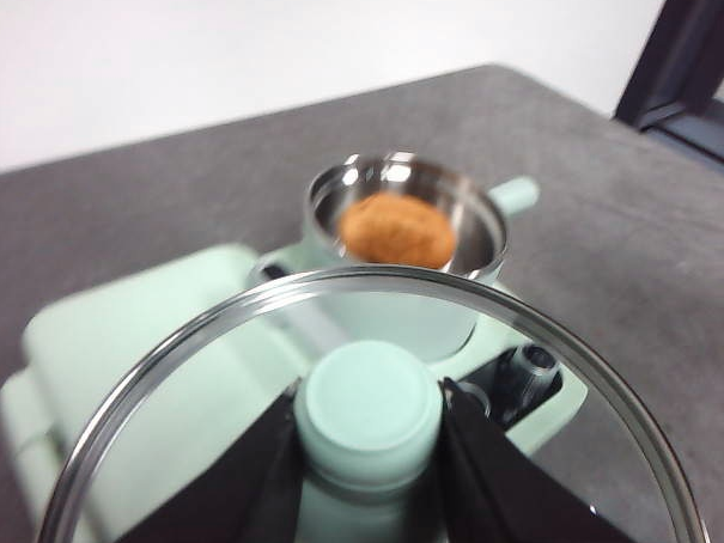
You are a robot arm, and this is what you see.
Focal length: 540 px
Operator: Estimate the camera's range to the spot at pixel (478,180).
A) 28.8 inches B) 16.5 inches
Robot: A) 28.8 inches
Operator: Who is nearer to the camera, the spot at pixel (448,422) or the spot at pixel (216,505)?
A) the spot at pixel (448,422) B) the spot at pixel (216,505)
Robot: B) the spot at pixel (216,505)
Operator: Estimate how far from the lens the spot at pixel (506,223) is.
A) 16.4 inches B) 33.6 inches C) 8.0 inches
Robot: A) 16.4 inches
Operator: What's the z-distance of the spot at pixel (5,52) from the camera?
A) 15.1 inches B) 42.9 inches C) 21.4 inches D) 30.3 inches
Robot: C) 21.4 inches
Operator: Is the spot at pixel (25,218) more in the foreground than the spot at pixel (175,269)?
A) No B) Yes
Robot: A) No
